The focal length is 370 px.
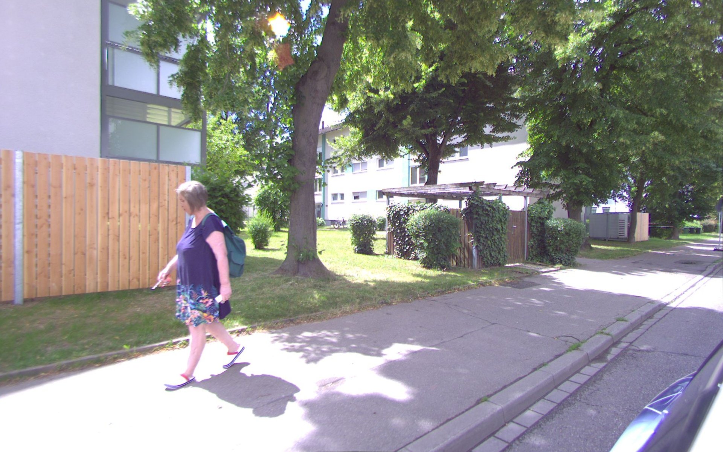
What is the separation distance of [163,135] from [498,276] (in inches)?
356

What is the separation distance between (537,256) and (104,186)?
489 inches

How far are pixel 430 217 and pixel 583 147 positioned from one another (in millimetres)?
10161

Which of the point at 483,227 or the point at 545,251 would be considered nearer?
the point at 483,227

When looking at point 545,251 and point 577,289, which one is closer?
point 577,289

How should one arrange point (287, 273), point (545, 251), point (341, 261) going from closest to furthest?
point (287, 273), point (341, 261), point (545, 251)

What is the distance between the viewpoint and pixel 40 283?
4999 millimetres

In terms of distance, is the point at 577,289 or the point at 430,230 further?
the point at 430,230

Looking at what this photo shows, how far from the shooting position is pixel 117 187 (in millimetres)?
5561

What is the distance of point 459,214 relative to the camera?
420 inches

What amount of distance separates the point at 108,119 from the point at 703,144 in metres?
20.4

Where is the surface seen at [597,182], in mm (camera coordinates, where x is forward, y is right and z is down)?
(15790, 10189, -1615)

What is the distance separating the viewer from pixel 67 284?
519 cm

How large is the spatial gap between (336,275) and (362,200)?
26.8 m

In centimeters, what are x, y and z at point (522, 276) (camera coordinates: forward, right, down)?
(923, 408, 130)

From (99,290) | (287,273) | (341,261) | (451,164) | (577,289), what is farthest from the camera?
(451,164)

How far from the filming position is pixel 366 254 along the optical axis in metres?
12.6

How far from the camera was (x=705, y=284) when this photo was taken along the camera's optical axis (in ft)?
31.8

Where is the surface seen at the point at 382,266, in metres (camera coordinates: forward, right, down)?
(9.72, 0.68, 1.13)

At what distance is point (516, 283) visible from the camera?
28.1 ft

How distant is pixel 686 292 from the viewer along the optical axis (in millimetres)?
8425

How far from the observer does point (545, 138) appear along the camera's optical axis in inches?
720

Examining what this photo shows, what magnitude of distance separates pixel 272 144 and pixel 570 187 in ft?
47.4
